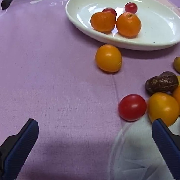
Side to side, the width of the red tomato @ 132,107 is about 3.3 cm.
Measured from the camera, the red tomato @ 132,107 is 15.2 cm away.
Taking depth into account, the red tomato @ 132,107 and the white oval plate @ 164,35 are 19.7 cm apart.
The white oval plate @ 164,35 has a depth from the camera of 27.0 cm.
